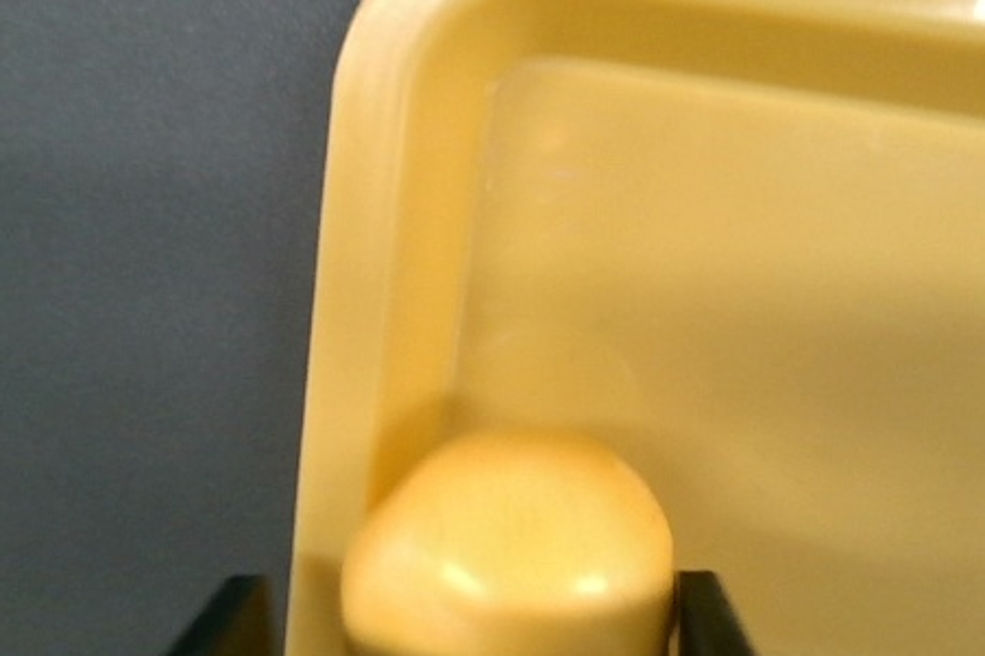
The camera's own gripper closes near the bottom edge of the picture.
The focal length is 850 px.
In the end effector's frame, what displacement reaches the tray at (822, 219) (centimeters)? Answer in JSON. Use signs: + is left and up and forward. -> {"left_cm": -7.0, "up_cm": 8.2, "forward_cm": 1.5}
